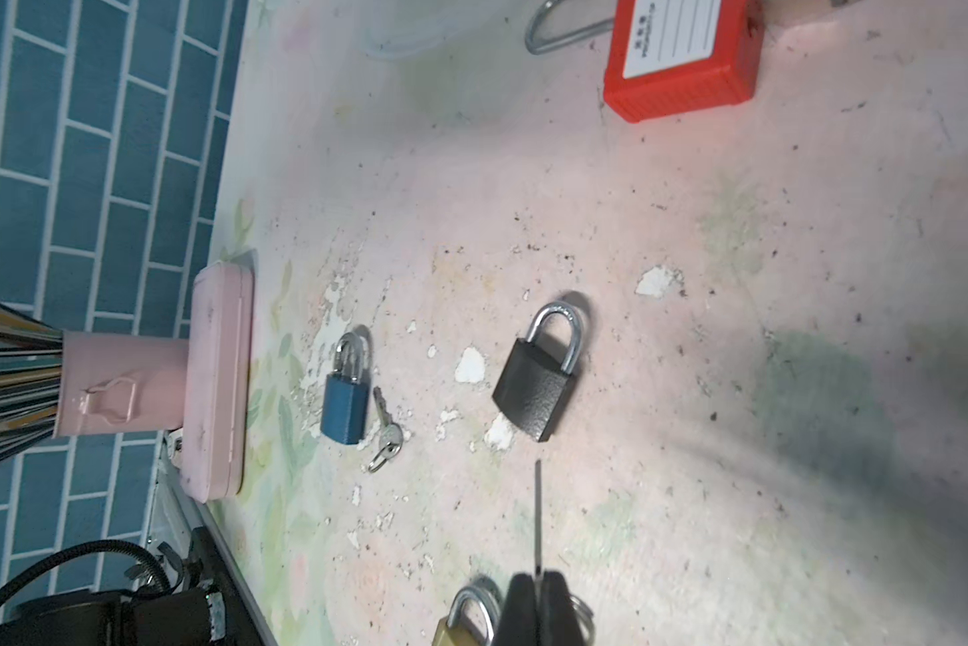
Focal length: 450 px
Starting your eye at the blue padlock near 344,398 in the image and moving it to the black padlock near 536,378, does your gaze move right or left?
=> right
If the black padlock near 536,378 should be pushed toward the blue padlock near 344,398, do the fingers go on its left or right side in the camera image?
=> right
